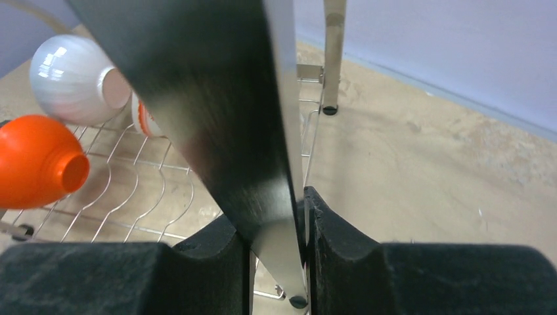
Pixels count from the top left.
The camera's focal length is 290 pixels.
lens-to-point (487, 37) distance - 358 mm.
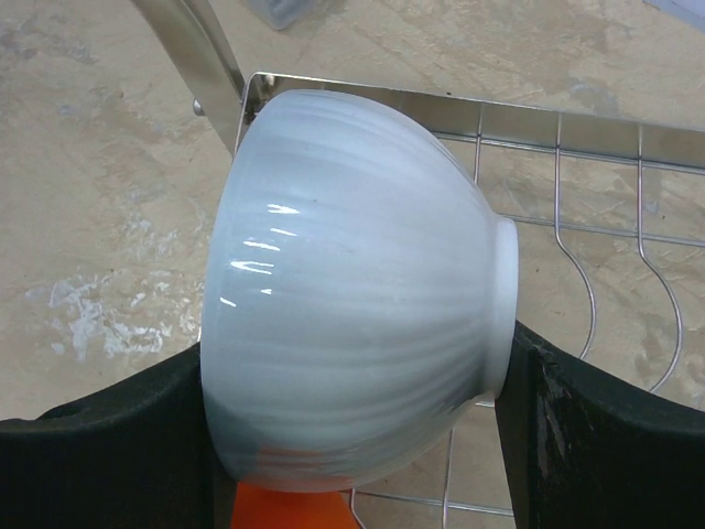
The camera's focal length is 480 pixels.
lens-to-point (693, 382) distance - 237 mm.
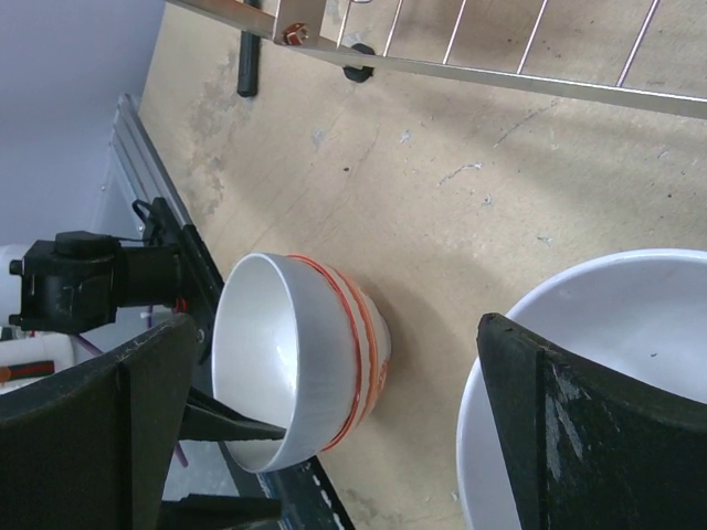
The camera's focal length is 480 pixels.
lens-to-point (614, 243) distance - 209 mm.
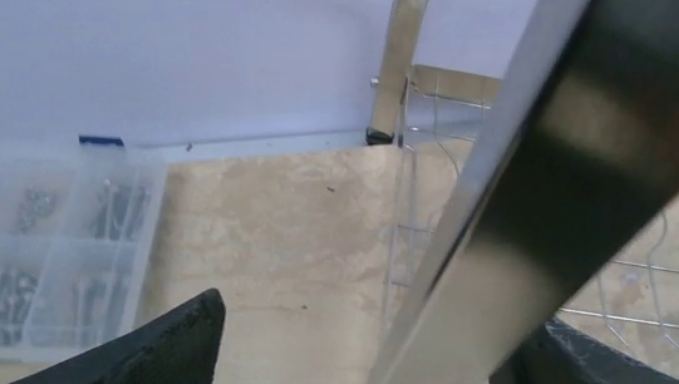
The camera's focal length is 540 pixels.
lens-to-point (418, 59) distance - 404 mm.
